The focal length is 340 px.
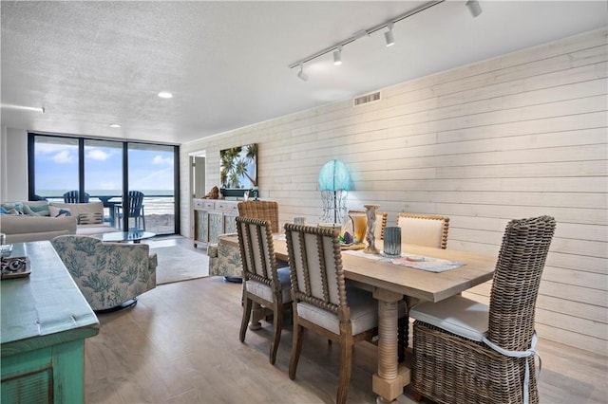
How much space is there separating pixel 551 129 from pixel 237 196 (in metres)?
4.99

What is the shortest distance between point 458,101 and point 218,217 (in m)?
4.49

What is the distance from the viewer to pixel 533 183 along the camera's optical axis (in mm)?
2748

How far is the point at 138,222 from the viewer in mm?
8219

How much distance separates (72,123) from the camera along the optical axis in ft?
19.3

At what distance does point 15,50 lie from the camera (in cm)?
275

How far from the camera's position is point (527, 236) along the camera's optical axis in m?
1.50

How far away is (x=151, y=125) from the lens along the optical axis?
6.06m

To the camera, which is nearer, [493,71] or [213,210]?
[493,71]

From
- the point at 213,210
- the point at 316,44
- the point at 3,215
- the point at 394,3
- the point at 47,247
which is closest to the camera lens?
the point at 47,247

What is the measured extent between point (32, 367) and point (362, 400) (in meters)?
1.76

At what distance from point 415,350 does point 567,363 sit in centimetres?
126

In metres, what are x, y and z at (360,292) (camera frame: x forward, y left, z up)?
(2.22, -0.37, -0.59)

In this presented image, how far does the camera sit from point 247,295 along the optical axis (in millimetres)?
2666

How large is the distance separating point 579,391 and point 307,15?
2.88 m

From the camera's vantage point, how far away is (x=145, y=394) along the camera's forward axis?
200cm

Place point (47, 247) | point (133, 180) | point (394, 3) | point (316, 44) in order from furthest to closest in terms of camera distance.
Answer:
point (133, 180) → point (316, 44) → point (394, 3) → point (47, 247)

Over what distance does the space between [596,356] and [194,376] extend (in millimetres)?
2819

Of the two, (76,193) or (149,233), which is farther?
(76,193)

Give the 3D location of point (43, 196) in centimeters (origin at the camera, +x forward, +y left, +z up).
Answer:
(699, 536, 11)

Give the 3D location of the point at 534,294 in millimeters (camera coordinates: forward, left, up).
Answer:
(1680, -1138, -458)

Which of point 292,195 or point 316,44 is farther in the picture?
point 292,195

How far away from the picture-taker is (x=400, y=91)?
3.66 meters
